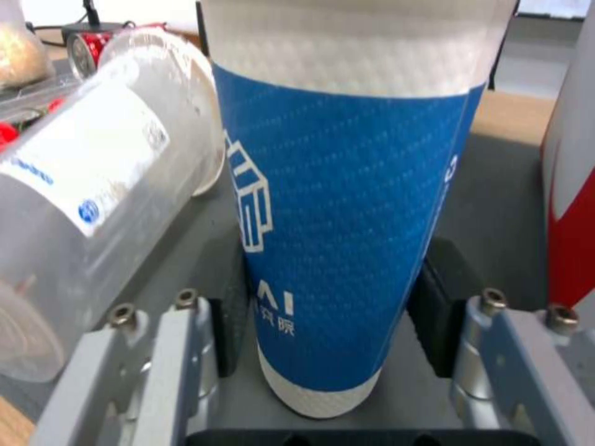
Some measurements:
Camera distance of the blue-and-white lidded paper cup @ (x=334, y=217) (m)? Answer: Maybe 0.069 meters.
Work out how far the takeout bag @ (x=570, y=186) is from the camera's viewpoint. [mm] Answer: About 160 millimeters from the camera.
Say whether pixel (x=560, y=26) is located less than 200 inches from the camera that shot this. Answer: Yes
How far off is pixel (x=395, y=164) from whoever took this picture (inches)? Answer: Approximately 2.4 inches.
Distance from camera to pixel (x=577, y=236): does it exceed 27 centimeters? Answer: No
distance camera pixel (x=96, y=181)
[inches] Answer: Estimated at 4.9 inches.
